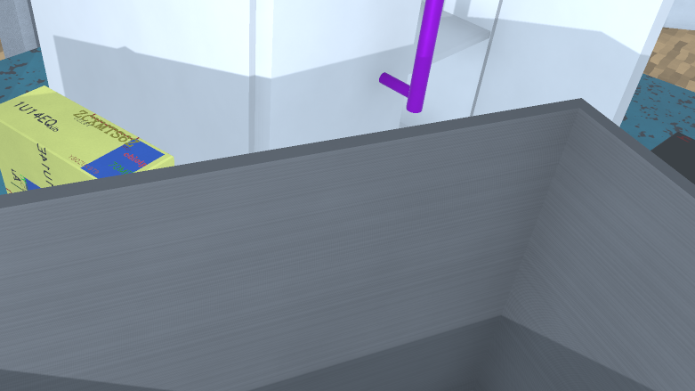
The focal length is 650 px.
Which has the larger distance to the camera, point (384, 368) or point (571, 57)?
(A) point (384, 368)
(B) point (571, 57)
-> (B) point (571, 57)
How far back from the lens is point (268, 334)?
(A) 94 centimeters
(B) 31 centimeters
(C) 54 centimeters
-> (B) 31 centimeters
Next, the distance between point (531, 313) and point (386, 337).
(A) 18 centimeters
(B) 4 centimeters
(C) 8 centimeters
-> (C) 8 centimeters
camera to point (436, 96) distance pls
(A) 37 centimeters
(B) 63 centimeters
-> (B) 63 centimeters
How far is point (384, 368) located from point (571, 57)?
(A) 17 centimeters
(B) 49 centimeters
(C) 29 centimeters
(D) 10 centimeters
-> (C) 29 centimeters
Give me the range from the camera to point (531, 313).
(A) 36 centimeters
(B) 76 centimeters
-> (A) 36 centimeters
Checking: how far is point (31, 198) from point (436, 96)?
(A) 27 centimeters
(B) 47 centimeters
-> (B) 47 centimeters
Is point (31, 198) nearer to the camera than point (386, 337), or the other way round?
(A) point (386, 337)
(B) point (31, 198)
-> (B) point (31, 198)
